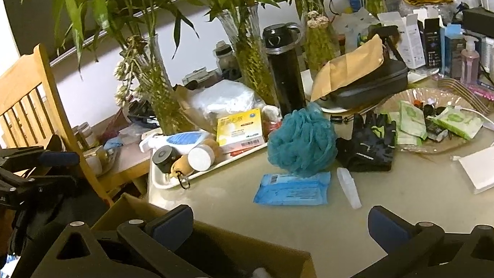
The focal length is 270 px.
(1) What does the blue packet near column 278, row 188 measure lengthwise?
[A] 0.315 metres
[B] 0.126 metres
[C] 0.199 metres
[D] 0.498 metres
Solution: [B] 0.126 metres
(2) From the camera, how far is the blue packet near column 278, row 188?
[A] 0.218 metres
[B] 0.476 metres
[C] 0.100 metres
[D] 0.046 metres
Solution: [B] 0.476 metres
